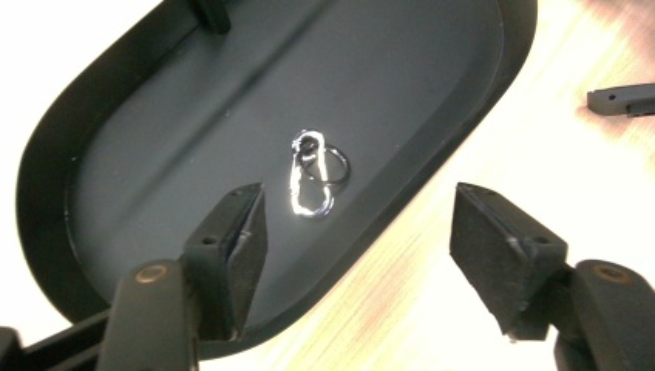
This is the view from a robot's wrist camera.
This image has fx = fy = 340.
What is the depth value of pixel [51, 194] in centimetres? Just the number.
16.7
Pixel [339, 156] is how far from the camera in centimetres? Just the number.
19.0
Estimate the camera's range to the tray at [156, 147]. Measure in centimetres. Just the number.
18.3
